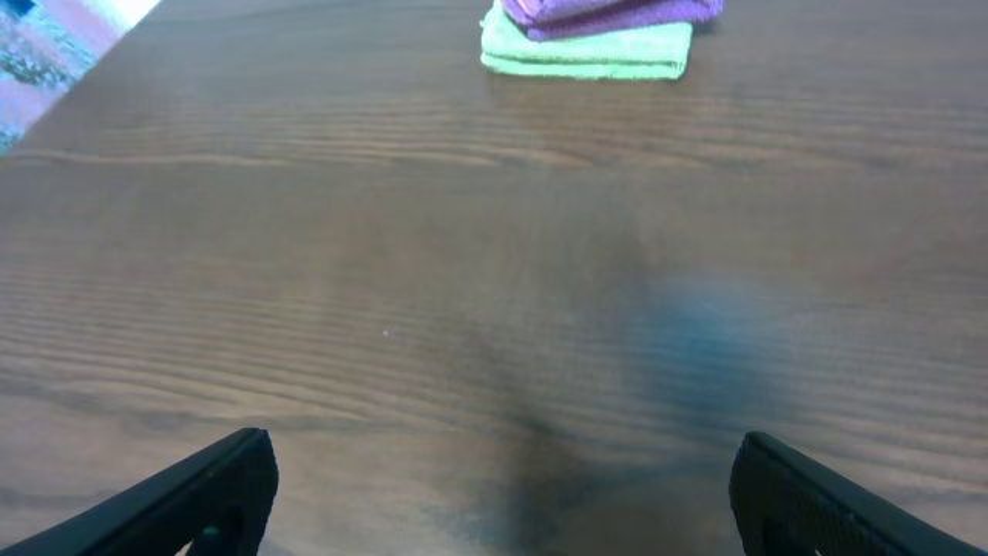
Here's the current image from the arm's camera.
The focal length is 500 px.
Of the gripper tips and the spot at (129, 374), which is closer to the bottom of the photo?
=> The gripper tips.
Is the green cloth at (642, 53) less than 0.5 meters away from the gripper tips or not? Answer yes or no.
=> Yes.
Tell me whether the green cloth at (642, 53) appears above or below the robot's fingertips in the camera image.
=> Above.
